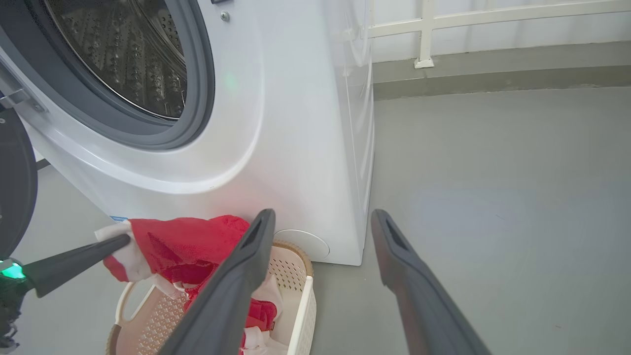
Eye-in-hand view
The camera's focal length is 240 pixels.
Is the spot at pixel (463, 87) in excess of 1000 millimeters from the lens? (Y/N)
N

I need to know if the spot at pixel (492, 101) is closer than 400 millimeters to the camera. (Y/N)
N

How far does the camera sit from the spot at pixel (266, 80), in mm?
The camera is 223 millimeters from the spot at pixel (266, 80).

For this image, is the camera closer to the spot at pixel (335, 292) or not, when compared with the spot at pixel (314, 82)? (Y/N)
N

Does the spot at pixel (126, 193) sit beyond the 200 millimeters mark from the camera? (Y/N)
Y

Please tell me the depth of the spot at pixel (169, 204) as seen from the camera. Measure in mm.
Estimated at 417 millimeters.

If you measured straight from the spot at pixel (492, 101) to the spot at pixel (314, 82) with a ruler, what would you get, in mm?
About 780 millimeters, straight-line.

